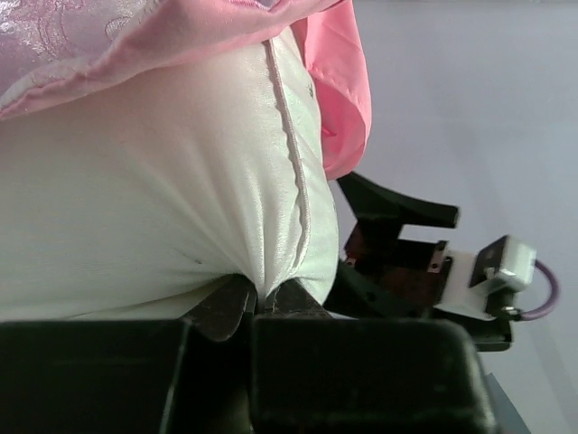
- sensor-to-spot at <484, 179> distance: 78.0 cm.
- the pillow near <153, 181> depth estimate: 12.2 cm.
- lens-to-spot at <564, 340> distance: 77.9 cm.
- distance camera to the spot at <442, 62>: 77.8 cm.
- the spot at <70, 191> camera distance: 12.8 cm.
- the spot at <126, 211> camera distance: 12.4 cm.
